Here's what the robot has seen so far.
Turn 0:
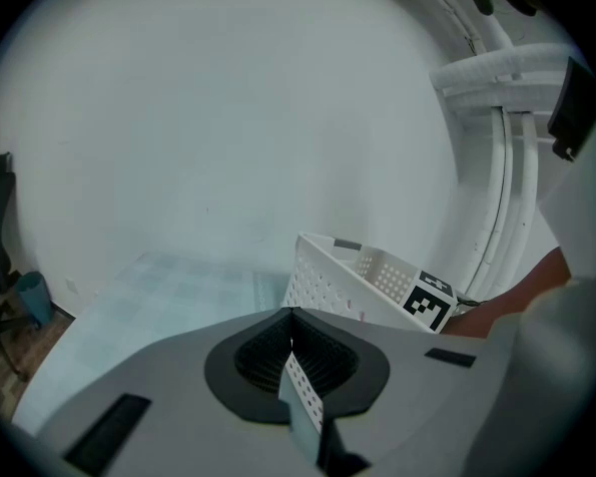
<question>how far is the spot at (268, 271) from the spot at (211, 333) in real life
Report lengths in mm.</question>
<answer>396</answer>
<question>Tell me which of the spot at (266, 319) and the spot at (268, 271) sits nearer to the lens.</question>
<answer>spot at (266, 319)</answer>
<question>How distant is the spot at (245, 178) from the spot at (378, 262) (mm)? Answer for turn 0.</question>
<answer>387</answer>
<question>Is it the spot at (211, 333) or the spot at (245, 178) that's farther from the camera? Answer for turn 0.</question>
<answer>spot at (245, 178)</answer>
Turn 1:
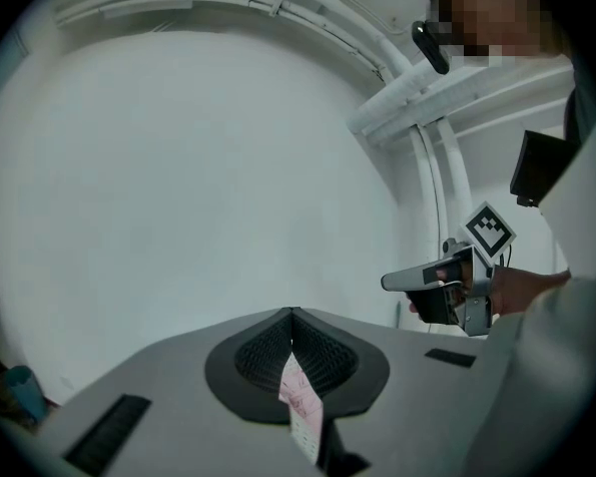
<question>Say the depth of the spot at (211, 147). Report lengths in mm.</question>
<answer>405</answer>
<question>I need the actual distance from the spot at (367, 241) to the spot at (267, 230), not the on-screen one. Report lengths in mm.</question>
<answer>531</answer>
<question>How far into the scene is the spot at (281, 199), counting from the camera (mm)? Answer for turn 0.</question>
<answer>394</answer>
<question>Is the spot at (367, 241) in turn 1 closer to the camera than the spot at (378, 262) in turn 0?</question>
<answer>no</answer>
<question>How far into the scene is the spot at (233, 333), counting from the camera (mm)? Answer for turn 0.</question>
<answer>67</answer>
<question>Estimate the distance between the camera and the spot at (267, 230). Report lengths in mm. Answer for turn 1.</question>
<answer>502</answer>
